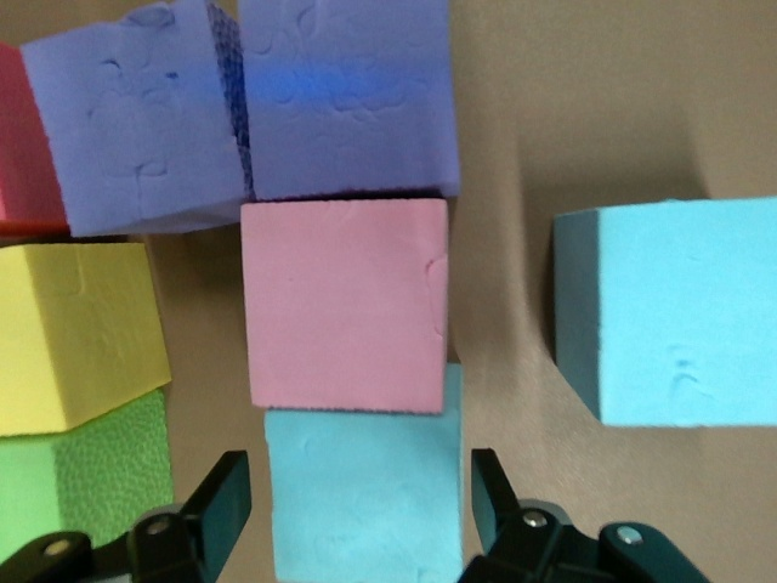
**If I slice the image with a vertical cut through the gripper, which piece, left or right, would not contain the green block at (80,491)?**
right

**If you push the green block at (80,491) sideways from its left side, as seen from the camera, does it move away from the gripper or toward the gripper?**
toward the gripper

**In image coordinates where y increases downward, which object has the smaller y value: the light blue block at (364,491) or the purple block at (347,91)?**
the purple block

